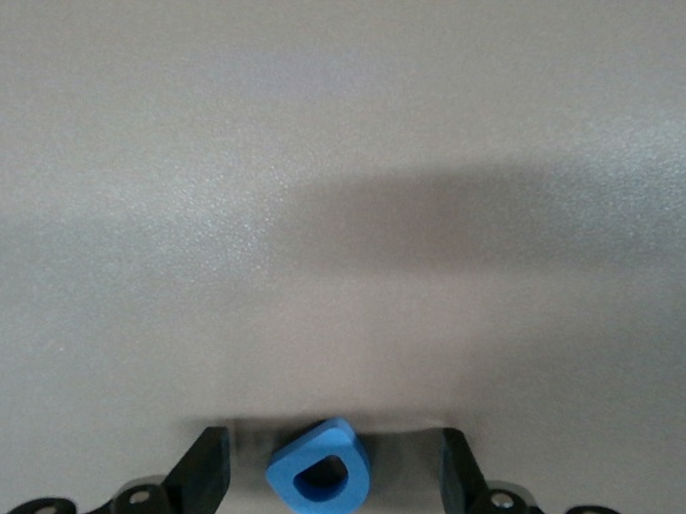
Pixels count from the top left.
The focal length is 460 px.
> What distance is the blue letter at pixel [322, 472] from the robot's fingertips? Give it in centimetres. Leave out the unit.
0.8
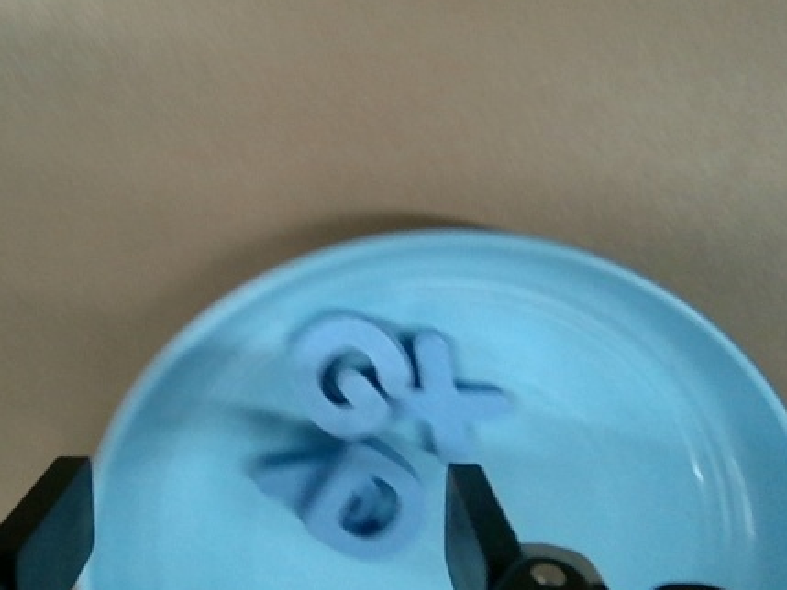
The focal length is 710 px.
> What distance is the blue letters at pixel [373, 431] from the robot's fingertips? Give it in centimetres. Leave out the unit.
5.0
